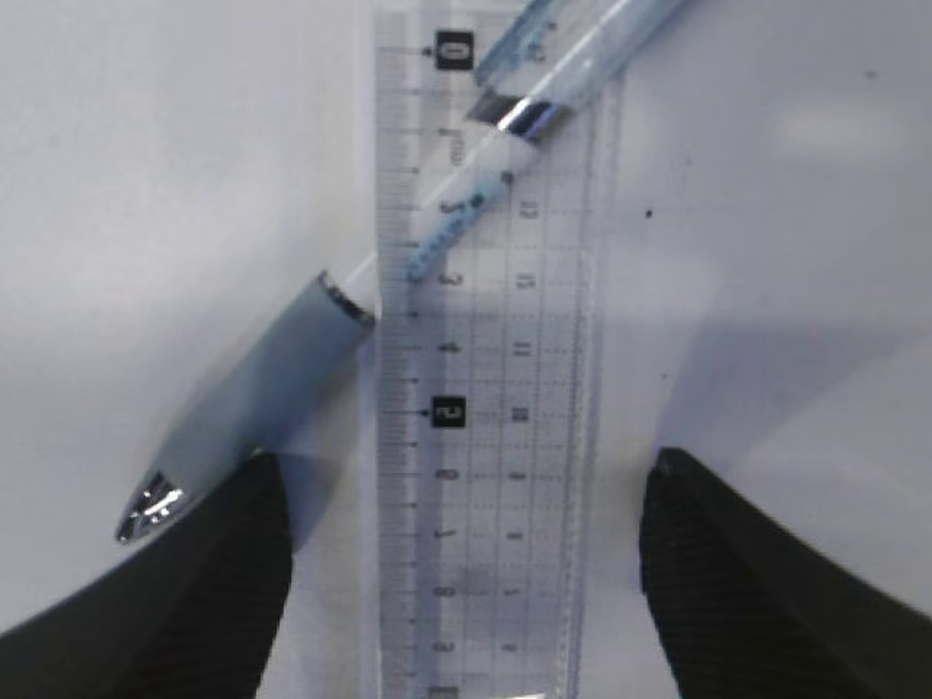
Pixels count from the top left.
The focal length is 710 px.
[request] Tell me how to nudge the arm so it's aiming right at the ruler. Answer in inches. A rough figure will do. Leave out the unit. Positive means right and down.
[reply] (+0, -1)
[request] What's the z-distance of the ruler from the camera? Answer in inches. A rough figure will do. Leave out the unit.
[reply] 4
